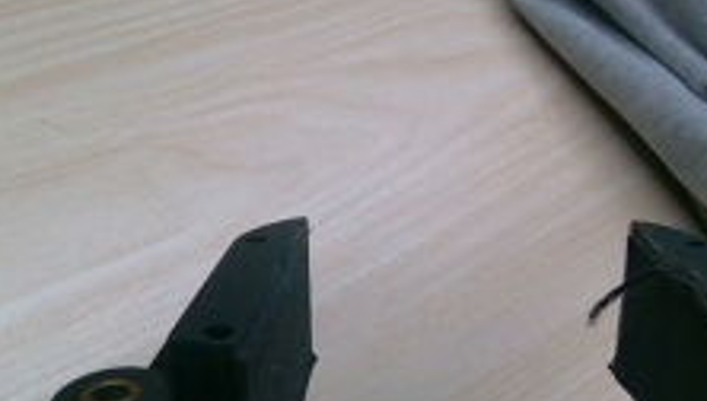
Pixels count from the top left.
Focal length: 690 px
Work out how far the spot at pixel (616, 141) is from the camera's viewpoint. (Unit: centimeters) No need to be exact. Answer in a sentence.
The z-distance from the camera to the spot at pixel (616, 141) is 20 cm.
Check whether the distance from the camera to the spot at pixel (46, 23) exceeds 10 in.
No
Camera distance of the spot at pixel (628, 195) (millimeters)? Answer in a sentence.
The depth of the spot at pixel (628, 195) is 188 mm.
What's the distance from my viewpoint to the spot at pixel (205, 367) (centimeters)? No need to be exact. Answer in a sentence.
The z-distance from the camera to the spot at pixel (205, 367) is 7 cm.
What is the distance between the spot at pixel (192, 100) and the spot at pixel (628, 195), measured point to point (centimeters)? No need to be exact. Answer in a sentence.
From the spot at pixel (192, 100) to the spot at pixel (628, 195) it is 12 cm.
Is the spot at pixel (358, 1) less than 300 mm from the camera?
Yes
